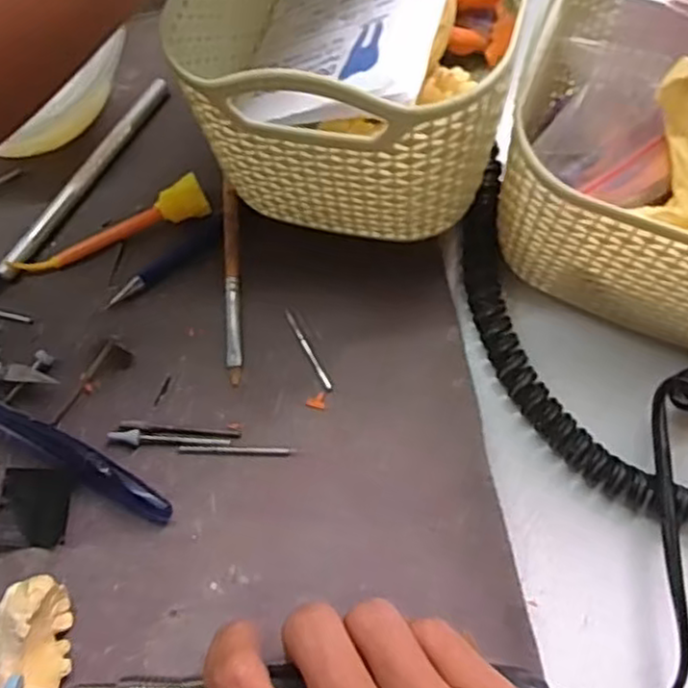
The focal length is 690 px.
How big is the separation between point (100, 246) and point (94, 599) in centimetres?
14.9

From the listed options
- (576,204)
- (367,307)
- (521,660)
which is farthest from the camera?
(367,307)

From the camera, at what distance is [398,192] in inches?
9.66

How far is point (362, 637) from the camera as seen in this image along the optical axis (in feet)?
0.685

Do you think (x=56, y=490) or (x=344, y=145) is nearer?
(x=344, y=145)

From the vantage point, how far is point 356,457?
27.3cm

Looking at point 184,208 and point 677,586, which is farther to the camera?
point 184,208

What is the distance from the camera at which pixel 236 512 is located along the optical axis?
0.880ft

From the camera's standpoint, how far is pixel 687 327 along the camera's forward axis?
0.858 feet

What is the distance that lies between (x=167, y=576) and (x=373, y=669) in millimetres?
96

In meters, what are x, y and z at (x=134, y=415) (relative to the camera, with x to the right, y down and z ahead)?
(-0.087, 0.030, 0.282)

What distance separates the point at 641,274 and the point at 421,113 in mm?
95

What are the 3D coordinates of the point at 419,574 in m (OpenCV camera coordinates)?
(0.028, 0.087, 0.257)

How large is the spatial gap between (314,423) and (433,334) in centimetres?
6.2

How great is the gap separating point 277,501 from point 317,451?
0.083ft

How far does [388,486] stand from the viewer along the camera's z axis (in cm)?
26.9

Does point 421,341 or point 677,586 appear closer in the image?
point 677,586

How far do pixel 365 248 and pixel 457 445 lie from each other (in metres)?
0.094

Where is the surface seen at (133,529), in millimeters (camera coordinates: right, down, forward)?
(-83, 73, 266)

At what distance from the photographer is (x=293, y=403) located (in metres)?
0.283

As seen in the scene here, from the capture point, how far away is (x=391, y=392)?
283mm

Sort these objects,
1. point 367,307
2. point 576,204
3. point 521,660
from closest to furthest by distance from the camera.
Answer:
point 576,204
point 521,660
point 367,307

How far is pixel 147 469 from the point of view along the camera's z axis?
273 mm
